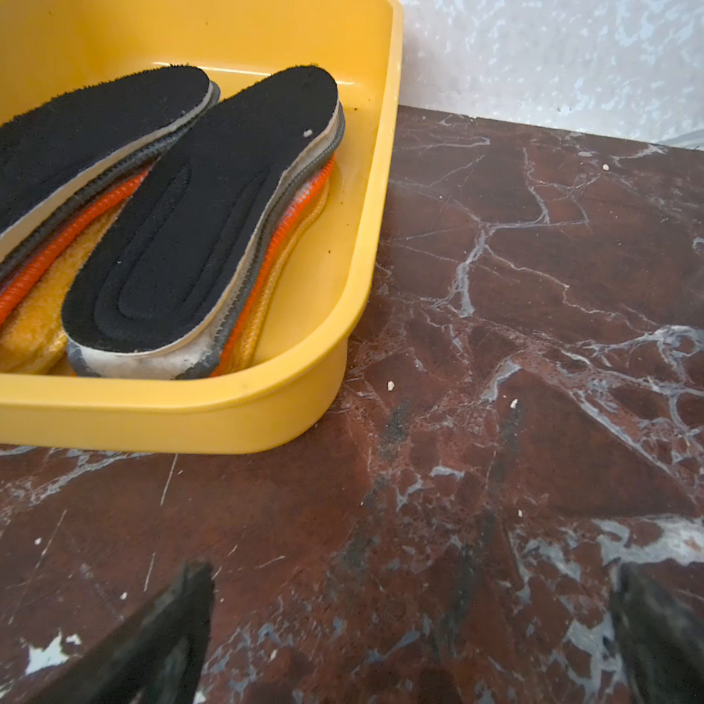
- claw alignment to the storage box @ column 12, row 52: left 0.246m and up 0.135m
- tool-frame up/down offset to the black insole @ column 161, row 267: up 0.041m
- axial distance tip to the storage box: 0.231m
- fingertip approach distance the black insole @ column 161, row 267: 0.110m
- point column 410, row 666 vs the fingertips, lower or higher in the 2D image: lower
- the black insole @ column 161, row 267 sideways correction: left 0.111m
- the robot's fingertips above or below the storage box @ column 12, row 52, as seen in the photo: below
